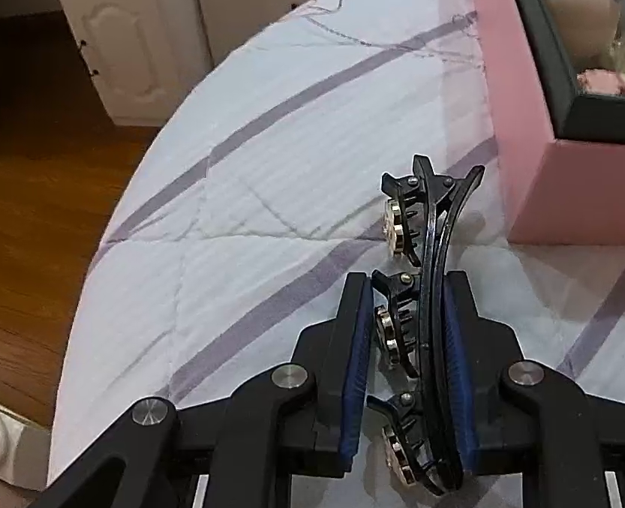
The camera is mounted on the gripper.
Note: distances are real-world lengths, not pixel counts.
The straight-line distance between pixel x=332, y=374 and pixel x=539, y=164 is 7.2 cm.
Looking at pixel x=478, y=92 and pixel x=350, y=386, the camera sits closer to pixel x=350, y=386.
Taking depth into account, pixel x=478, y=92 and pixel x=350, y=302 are 11.2 cm apart.
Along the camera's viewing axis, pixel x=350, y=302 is 10.3 cm out.
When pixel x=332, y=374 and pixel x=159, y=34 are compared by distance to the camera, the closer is pixel x=332, y=374.
